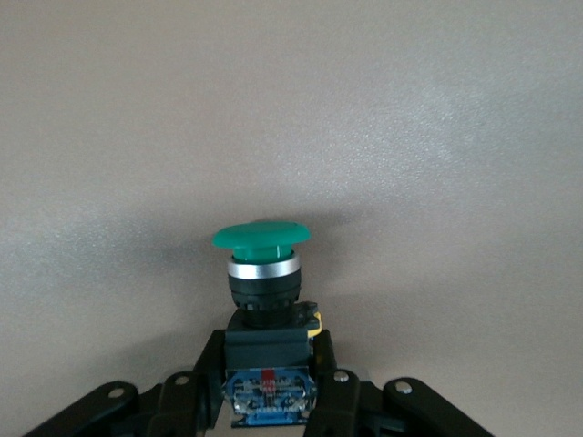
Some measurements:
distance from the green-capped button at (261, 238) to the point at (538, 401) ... 15cm
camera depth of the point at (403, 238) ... 16cm
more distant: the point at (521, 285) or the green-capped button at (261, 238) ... the point at (521, 285)
